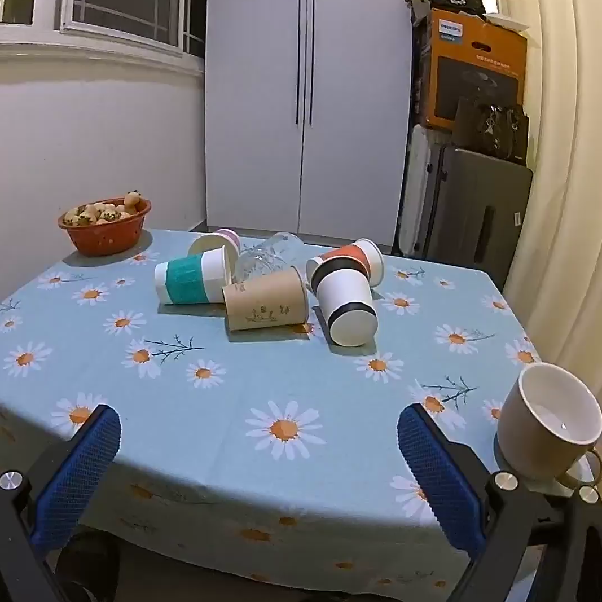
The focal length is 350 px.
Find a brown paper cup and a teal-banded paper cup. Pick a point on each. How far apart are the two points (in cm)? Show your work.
Brown paper cup: pixel (275, 299), depth ≈ 37.3 cm
Teal-banded paper cup: pixel (196, 278), depth ≈ 41.3 cm
Gap across the image ≈ 9.6 cm
Depth gap = 41.3 - 37.3 = 4.0 cm
Straight-line distance = √(gap across the image² + depth gap²) = √(9.6² + 4.0²) = 10.4 cm
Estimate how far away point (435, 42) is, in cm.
88.8
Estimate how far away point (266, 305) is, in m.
0.373
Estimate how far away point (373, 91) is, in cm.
129.6
